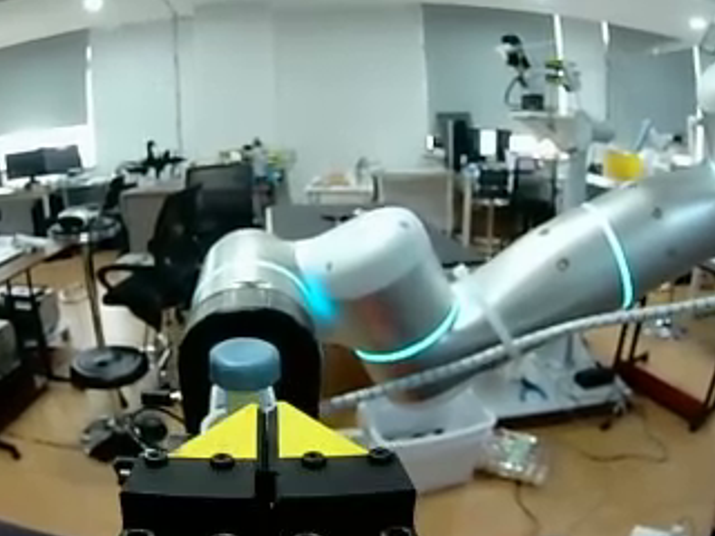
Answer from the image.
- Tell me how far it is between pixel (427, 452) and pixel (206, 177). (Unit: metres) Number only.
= 2.24
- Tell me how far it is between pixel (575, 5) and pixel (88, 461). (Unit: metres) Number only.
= 5.54
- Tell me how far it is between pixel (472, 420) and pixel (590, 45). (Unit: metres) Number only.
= 5.17
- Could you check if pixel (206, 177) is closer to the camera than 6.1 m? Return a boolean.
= True
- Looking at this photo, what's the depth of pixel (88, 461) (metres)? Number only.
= 1.51
